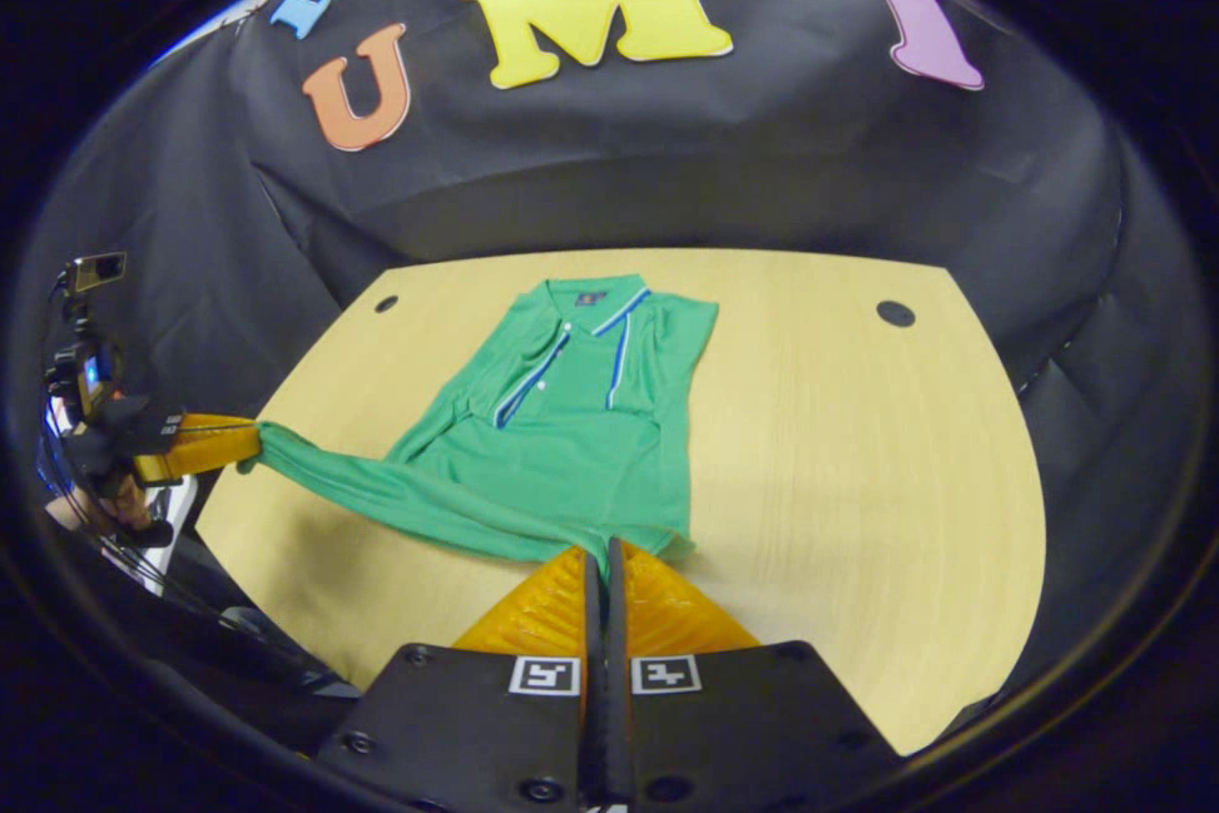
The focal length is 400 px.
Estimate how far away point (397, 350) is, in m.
0.574
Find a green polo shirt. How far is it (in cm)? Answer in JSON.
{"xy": [534, 469], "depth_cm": 36.4}
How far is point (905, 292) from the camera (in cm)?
42.9
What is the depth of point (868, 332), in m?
0.396
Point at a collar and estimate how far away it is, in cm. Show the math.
Position in the image: (613, 293)
Opposite edges: (550, 308), (638, 303)
Span in pixels = √((638 − 550)² + (308 − 303)²) = 88 px
Actual span ≈ 12.4 cm
Distance = focal length × actual span / span in pixels = 400 × 12.4 / 88 = 56.4 cm
